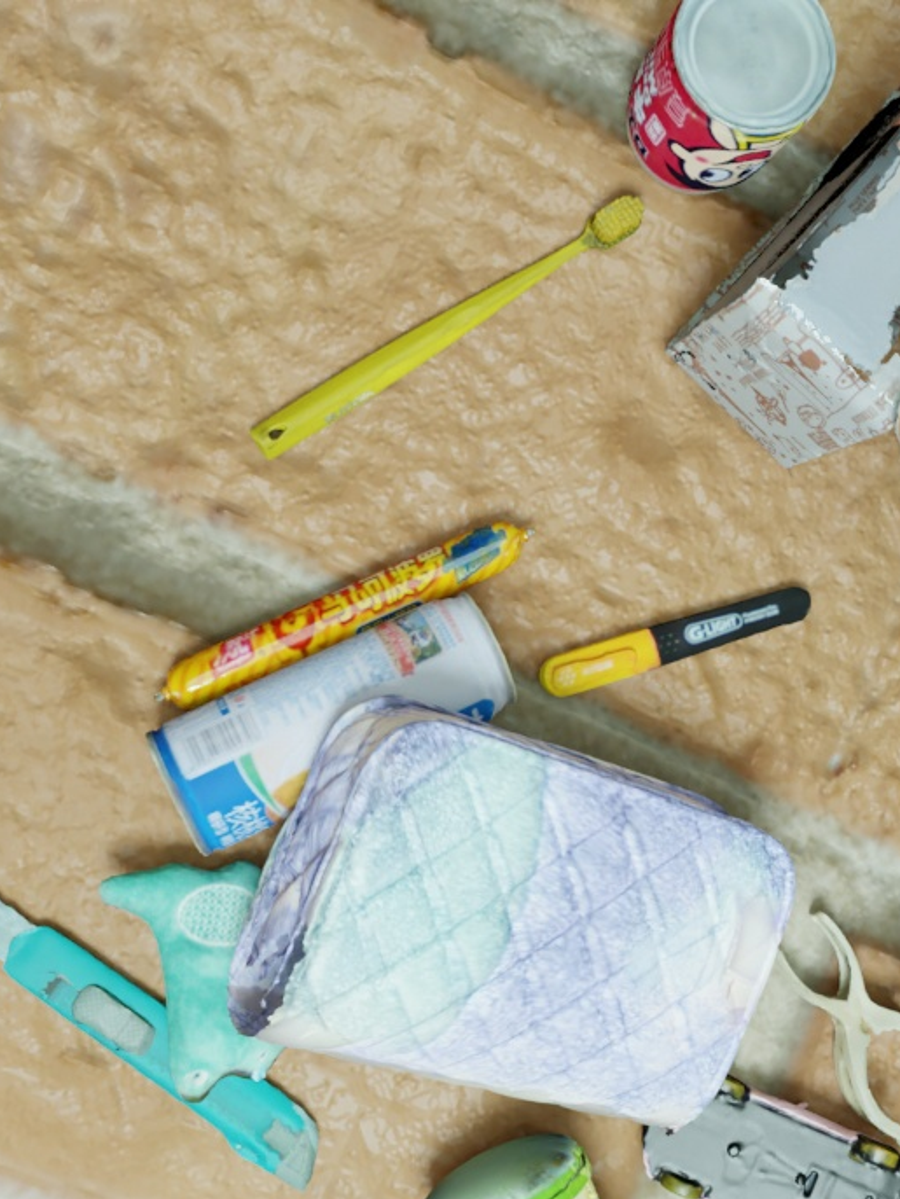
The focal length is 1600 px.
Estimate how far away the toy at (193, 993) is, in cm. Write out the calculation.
Edge pixels: (158, 867), (203, 1097)
Real span across the view ≈ 9.1 cm
Apparent span = √((203 - 158)² + (1097 - 867)²) = 234 px
Depth = focal length · real span / apparent span = 1600 · 9.1 / 234 = 62.2 cm
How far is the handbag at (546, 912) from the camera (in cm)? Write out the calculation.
Edge pixels: (271, 851), (758, 1001)
Real span across the view ≈ 19.5 cm
Apparent span = √((758 - 271)² + (1001 - 851)²) = 510 px
Depth = focal length · real span / apparent span = 1600 · 19.5 / 510 = 61.2 cm
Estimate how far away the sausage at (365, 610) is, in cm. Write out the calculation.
Edge pixels: (160, 694), (528, 533)
Real span across the view ≈ 16.1 cm
Apparent span = √((528 - 160)² + (694 - 533)²) = 402 px
Depth = focal length · real span / apparent span = 1600 · 16.1 / 402 = 64.1 cm
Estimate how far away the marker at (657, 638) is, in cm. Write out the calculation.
Edge pixels: (539, 683), (810, 596)
Real span across the view ≈ 12.1 cm
Apparent span = √((810 - 539)² + (683 - 596)²) = 285 px
Depth = focal length · real span / apparent span = 1600 · 12.1 / 285 = 67.9 cm
